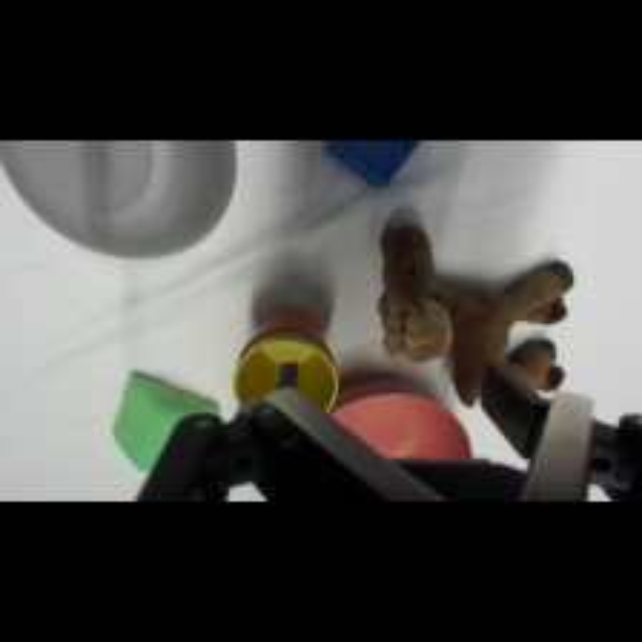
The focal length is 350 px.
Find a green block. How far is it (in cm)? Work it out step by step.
Pixel: (150, 411)
Edge pixels: (145, 471), (175, 391)
Span in pixels = √((175 − 145)² + (471 − 391)²) = 85 px
True span ≈ 8.5 cm
Distance = focal length × true span / span in pixels = 350 × 8.5 / 85 = 35.0 cm
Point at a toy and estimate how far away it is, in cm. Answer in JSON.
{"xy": [425, 319], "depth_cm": 29.2}
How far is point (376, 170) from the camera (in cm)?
25.9
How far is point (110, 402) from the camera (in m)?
0.37
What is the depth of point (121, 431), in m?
0.36
